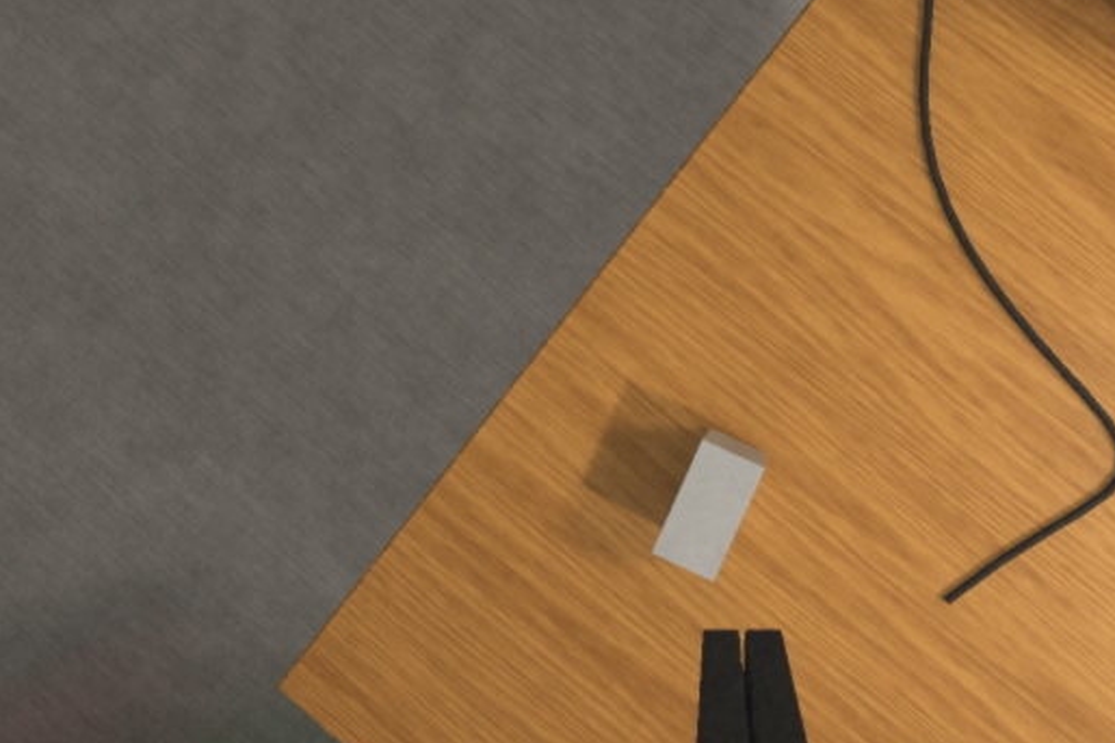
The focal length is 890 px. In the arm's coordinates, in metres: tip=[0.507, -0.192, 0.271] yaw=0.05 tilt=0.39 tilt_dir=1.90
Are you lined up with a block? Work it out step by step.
Block: pixel (711, 503)
Spot straight below the gripper: (771, 442)
Gap right in the picture ≈ -0.028 m
Gap up in the picture ≈ -0.025 m
Picture right, in the arm's axes = (cos(yaw), sin(yaw)) = (cos(0.05), sin(0.05)) = (0.999, 0.050)
Picture up, in the arm's axes = (-sin(yaw), cos(yaw)) = (-0.050, 0.999)
Move = gap right × picture right + gap up × picture up = -0.028 × (0.999, 0.050) + (-0.025) × (-0.050, 0.999) = (-0.027, -0.026) m
New position = tip + move = (0.507, -0.192) + (-0.027, -0.026) = (0.480, -0.218) m
Length of the move = √((-0.027)² + (-0.026)²) = 0.037 m
Lined up (within 0.02 m)? 0.037 ≥ 0.02, so no
